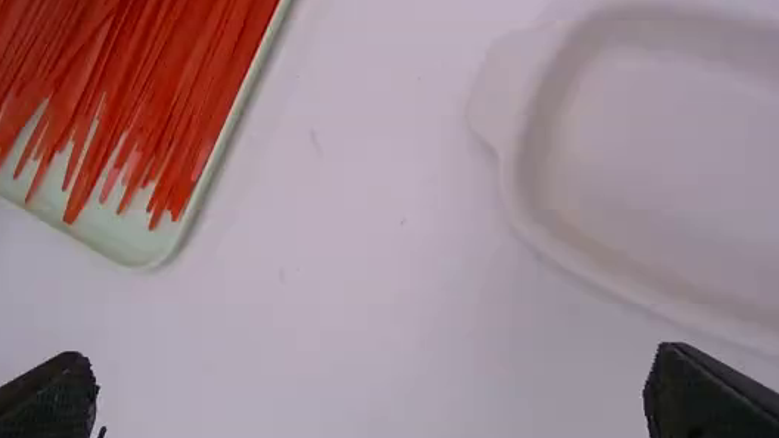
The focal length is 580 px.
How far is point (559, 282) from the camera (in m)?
0.304
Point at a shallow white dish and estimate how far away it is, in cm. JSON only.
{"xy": [664, 133], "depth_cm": 30.0}
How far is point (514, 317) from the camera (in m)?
0.307
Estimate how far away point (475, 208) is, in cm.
32.1
